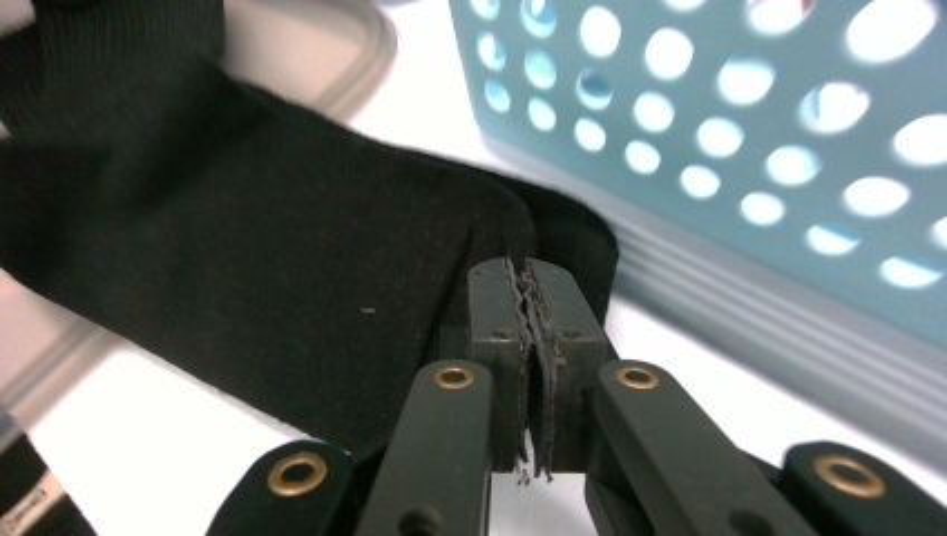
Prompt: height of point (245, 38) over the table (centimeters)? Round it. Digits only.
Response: 0

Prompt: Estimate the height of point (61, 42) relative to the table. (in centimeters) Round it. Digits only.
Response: 2

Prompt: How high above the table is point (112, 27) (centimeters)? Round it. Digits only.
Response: 2

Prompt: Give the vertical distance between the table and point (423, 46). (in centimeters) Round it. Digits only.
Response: 0

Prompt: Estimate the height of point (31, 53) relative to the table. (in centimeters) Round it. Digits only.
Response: 2

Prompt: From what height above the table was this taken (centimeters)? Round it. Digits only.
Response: 12

